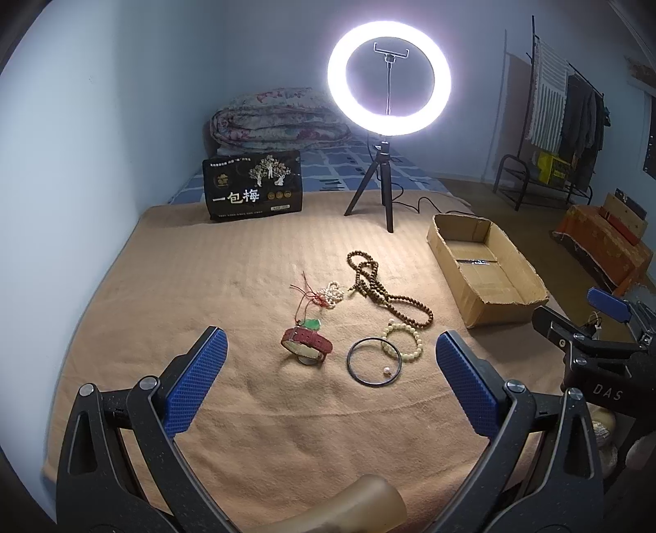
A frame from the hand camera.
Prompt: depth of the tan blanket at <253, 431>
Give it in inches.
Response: The depth is 8.9 in.

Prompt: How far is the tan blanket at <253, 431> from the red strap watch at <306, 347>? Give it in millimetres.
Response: Looks like 125 mm.

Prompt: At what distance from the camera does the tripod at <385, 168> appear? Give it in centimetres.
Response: I'd estimate 51.5 cm.

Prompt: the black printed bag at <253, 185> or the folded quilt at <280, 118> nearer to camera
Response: the black printed bag

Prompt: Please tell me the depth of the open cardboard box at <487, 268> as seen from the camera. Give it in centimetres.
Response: Somewhere near 45.0 cm.

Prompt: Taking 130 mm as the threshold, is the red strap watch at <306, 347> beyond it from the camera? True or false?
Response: true

